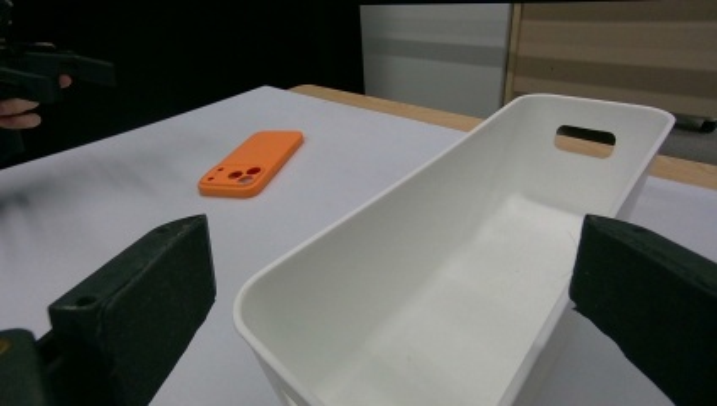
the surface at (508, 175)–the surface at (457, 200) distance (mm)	83
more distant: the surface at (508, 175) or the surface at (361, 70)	surface at (361, 70)
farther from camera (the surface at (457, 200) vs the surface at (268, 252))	surface at (268, 252)
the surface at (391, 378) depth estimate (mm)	200
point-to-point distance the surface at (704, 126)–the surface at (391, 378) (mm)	2058
